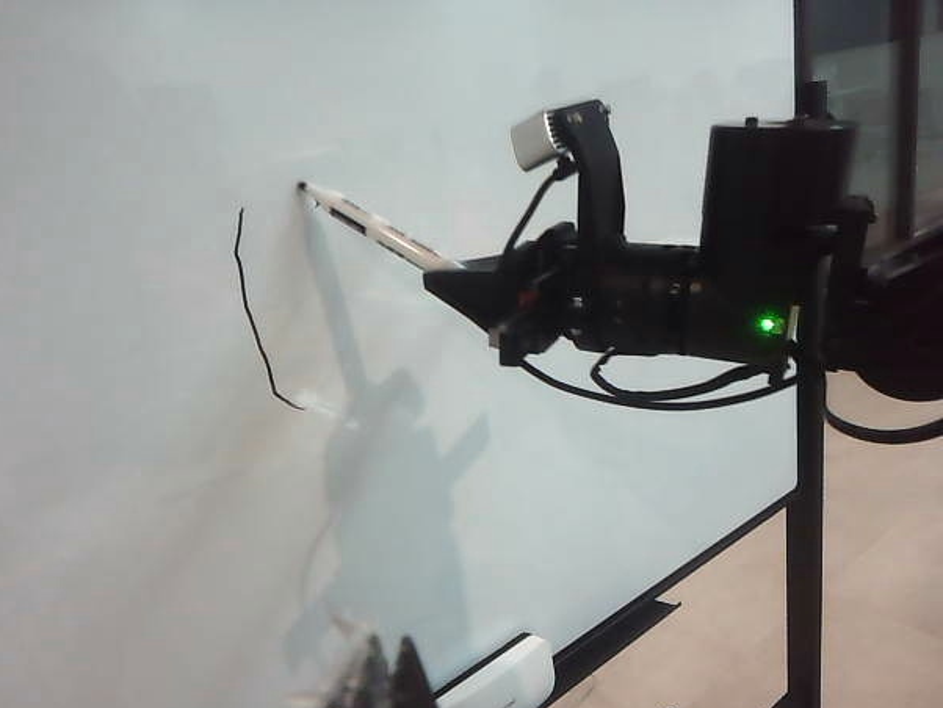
1. By how much, and which way, is the whiteboard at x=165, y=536 off to the side of the gripper? Reply in plain English.
0.177 m to the left.
2. distance camera the whiteboard
Reply in plain English.
Around 0.451 m.
